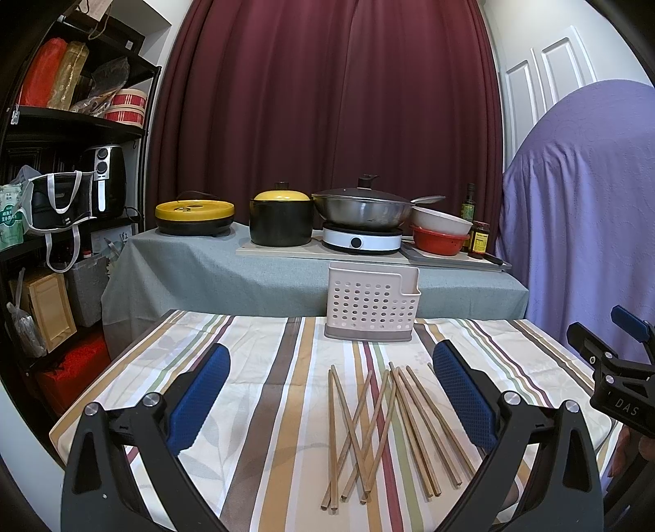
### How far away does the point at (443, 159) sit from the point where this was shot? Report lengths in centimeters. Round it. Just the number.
103

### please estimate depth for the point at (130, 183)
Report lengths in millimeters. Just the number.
804

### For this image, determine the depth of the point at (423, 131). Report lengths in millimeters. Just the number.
984

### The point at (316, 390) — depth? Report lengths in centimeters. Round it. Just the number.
35

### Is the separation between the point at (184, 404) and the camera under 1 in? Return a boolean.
false

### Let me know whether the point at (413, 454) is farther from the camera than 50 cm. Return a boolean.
false

